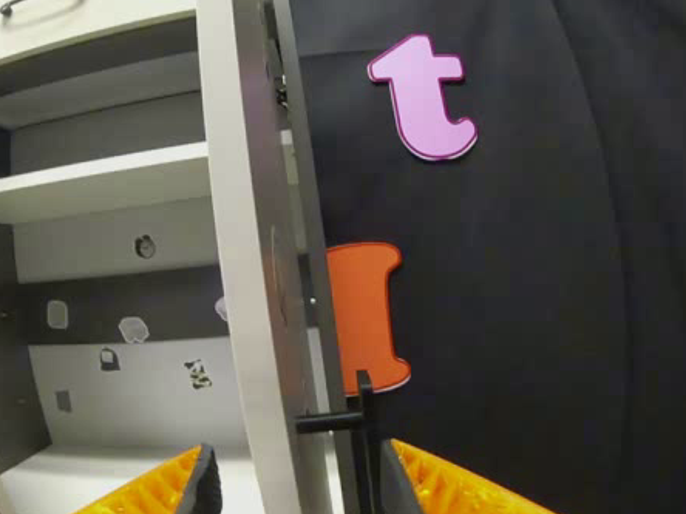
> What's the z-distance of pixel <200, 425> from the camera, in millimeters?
750 mm
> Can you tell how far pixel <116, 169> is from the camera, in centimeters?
43.1 cm
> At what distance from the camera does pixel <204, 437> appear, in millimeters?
750 mm
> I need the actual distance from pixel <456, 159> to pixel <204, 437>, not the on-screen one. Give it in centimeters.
75.2 cm
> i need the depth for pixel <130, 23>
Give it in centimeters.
43.1 cm
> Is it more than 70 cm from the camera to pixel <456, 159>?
yes
